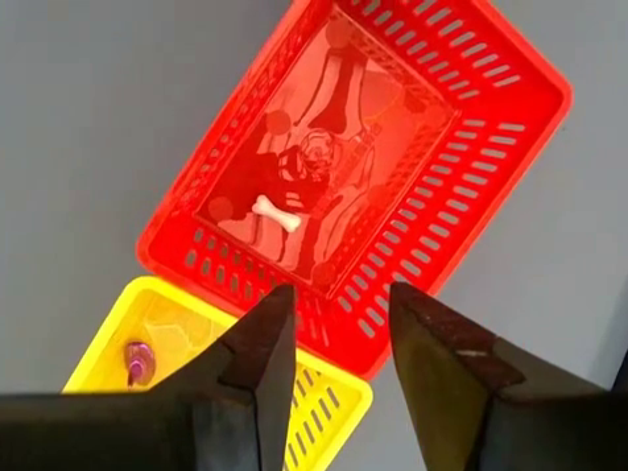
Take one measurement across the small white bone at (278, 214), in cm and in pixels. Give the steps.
Real size ≈ 2.4 cm
Edge pixels: (256, 202), (298, 226)
Apparent size = √((298 - 256)² + (226 - 202)²) = 48 px
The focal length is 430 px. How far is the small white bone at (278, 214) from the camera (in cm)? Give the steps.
Distance = focal length × real size / apparent size = 430 × 2.4 / 48 = 21.5 cm
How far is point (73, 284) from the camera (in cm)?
20.6
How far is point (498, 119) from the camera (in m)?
0.200
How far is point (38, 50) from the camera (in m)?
0.182
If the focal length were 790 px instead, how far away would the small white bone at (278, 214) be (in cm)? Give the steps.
Distance = focal length × real size / apparent size = 790 × 2.4 / 48 = 39.5 cm
